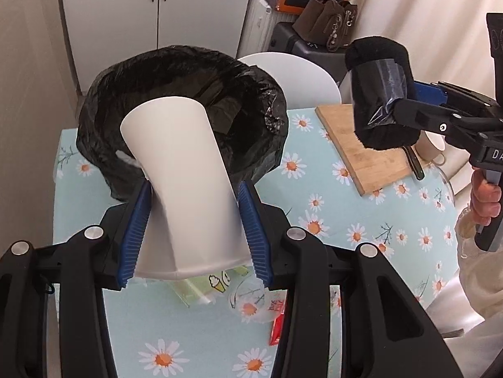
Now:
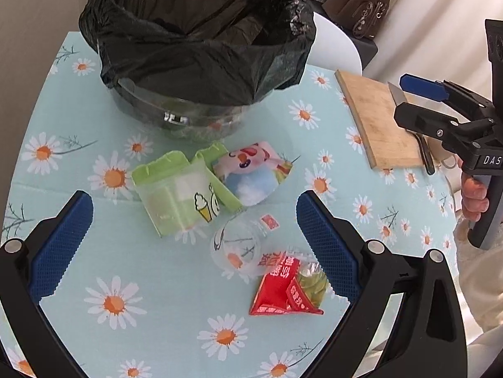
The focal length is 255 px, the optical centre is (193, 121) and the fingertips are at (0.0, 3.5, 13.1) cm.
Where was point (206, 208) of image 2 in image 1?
[219, 284]
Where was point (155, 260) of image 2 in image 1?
[187, 321]
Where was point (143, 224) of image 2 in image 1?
[172, 299]
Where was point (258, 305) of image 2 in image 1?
[275, 337]
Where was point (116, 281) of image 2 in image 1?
[160, 343]
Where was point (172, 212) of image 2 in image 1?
[193, 292]
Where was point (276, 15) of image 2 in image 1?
[251, 97]
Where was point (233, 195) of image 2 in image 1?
[238, 266]
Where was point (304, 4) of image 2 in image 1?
[275, 92]
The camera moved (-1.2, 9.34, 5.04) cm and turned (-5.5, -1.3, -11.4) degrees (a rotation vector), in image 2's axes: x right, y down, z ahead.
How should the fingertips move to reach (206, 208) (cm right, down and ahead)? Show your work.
In image 1: (219, 284)
Lens distortion: too large to triangulate
Estimated depth ≈ 23.0 cm
Right of the camera ≈ 1.2 cm
Down from the camera ≈ 8.2 cm
Offset = (right, down, depth) − fingertips = (1.2, 8.2, 23.0) − (0.0, 3.5, 13.1) = (1.2, 4.7, 9.9) cm
Would closing now pinch that exact spot? no
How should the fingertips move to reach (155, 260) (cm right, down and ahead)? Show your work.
In image 1: (187, 321)
Lens distortion: too large to triangulate
Estimated depth ≈ 25.5 cm
Right of the camera ≈ -4.3 cm
Down from the camera ≈ 15.6 cm
Offset = (right, down, depth) − fingertips = (-4.3, 15.6, 25.5) − (0.0, 3.5, 13.1) = (-4.3, 12.1, 12.4) cm
Would closing now pinch that exact spot? no
